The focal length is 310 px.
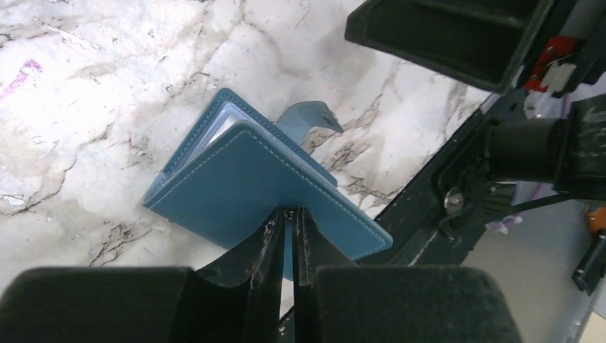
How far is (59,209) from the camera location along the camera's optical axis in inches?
5.49

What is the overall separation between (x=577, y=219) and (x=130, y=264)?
2.174ft

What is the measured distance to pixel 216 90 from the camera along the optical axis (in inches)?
6.81

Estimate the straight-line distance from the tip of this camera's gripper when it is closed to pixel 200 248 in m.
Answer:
0.065

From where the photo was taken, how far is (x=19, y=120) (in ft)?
0.423

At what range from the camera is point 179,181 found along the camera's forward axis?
13.3 cm

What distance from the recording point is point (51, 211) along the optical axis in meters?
0.138

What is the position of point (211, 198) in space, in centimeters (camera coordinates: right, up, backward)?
(-4.2, -1.0, -13.8)

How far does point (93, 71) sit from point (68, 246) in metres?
0.082

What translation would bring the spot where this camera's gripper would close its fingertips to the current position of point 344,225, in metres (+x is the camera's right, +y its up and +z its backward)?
(0.026, -0.005, 0.000)

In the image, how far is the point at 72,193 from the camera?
14.1 cm

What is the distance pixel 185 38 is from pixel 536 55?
0.157m

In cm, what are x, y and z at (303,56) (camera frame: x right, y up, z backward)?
(-0.2, 7.7, -20.1)

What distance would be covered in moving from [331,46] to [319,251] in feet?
0.545

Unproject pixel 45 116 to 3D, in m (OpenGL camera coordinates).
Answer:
(-0.114, 0.026, -0.133)

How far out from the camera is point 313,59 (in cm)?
20.5

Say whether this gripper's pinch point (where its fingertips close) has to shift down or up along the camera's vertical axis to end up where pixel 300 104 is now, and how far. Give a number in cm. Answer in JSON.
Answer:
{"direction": "up", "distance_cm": 6.4}

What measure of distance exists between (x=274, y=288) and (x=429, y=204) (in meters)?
0.231

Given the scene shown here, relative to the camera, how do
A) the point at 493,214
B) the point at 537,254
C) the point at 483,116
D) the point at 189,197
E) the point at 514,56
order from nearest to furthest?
the point at 514,56 → the point at 189,197 → the point at 493,214 → the point at 483,116 → the point at 537,254

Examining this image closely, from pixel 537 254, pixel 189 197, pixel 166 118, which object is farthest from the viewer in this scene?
pixel 537 254

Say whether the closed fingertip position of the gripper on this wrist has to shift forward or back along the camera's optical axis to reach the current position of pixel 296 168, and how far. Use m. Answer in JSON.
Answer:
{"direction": "back", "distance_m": 0.021}

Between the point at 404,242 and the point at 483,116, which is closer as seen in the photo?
the point at 404,242

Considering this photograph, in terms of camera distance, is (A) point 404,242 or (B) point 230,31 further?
(A) point 404,242

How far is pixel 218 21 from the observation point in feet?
0.556

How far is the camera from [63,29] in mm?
134

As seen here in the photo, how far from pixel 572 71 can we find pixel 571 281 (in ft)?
2.024

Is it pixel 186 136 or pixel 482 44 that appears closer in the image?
pixel 482 44
